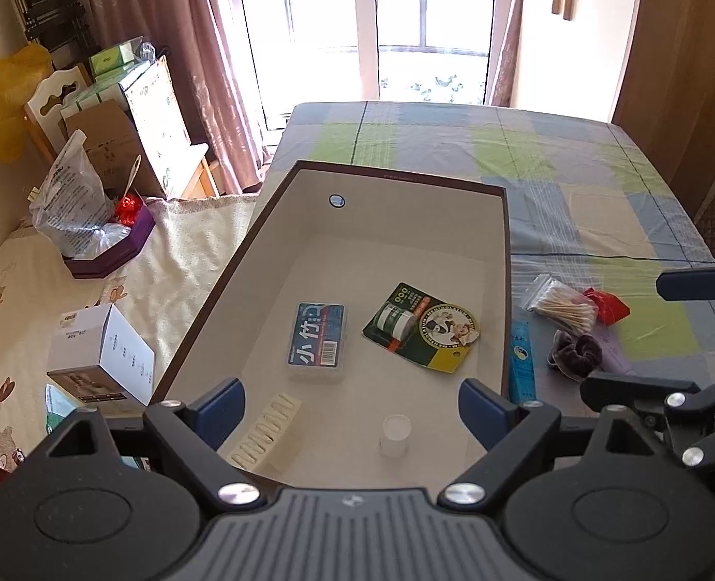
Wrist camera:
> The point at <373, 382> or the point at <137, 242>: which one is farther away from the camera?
the point at <137, 242>
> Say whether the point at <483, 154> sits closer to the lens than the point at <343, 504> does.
nope
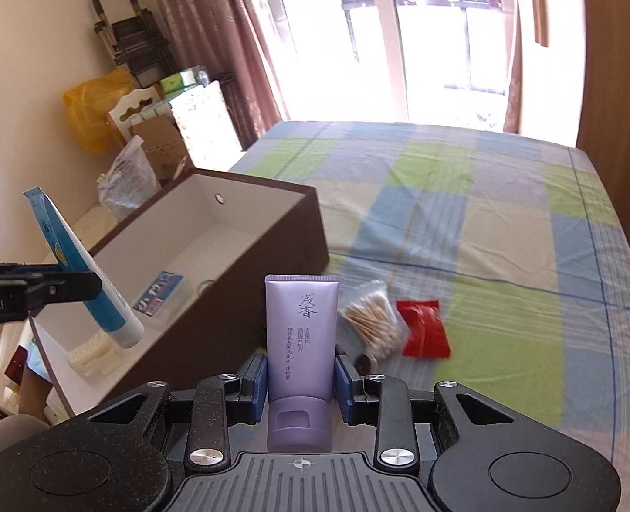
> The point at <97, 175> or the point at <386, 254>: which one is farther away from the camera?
the point at <97, 175>
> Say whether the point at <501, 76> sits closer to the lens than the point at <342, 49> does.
yep
